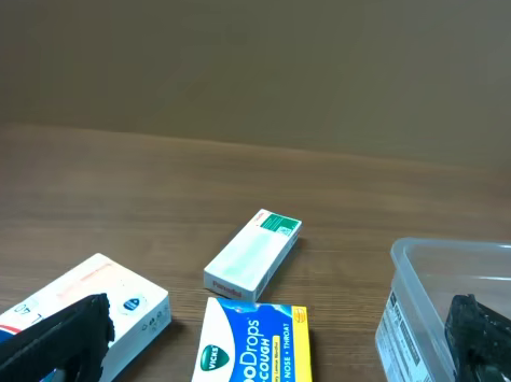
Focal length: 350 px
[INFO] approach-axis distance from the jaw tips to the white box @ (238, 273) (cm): 17.1
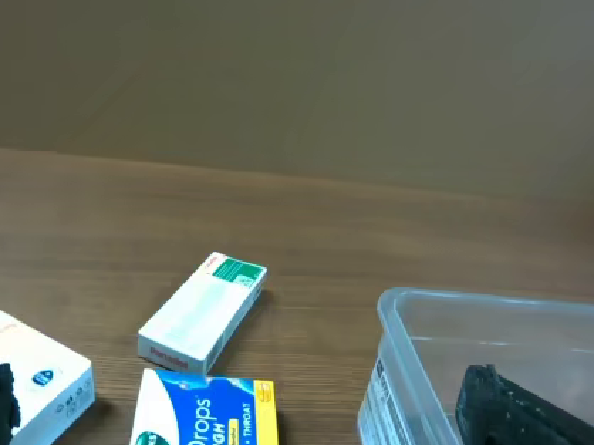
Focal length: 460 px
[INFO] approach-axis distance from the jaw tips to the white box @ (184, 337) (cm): 17.1
